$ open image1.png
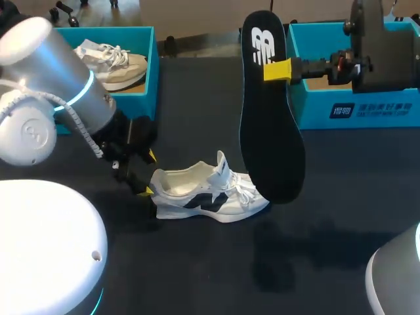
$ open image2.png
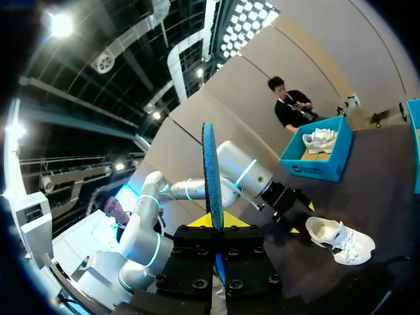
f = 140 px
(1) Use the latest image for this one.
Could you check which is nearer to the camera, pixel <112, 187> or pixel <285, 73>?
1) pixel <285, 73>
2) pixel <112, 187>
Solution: 1) pixel <285, 73>
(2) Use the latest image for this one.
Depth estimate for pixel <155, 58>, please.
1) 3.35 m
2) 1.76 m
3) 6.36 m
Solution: 1) 3.35 m
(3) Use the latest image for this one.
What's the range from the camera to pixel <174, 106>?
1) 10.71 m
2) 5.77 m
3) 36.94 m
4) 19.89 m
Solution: 2) 5.77 m
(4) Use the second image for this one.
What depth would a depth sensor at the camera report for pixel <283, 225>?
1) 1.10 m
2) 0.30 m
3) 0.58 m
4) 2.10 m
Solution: 3) 0.58 m
